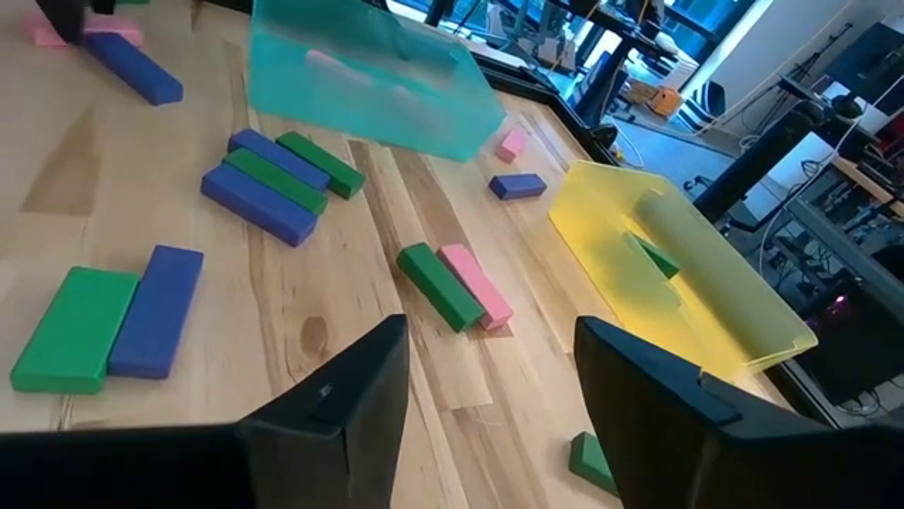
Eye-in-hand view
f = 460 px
> Which is closer: the small pink plastic bar block at (454, 253), the blue block at (143, 354)?
The blue block.
> From the camera, how far is the green block at (61, 365)?
195 millimeters.
> Length of the green block at (61, 365) (longest side)?
60 millimeters.
